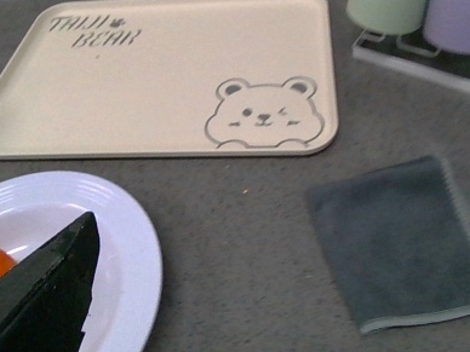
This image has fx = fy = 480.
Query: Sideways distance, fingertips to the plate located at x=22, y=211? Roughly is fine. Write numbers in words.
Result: Left by two hundred one millimetres.
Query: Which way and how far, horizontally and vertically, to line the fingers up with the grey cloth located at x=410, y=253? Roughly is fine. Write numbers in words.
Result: Right by one hundred ten millimetres, down by one hundred ninety-seven millimetres.
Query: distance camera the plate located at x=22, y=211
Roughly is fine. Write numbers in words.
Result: Four hundred four millimetres.
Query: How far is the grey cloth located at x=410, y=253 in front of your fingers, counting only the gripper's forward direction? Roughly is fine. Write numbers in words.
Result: One hundred eighty-four millimetres.
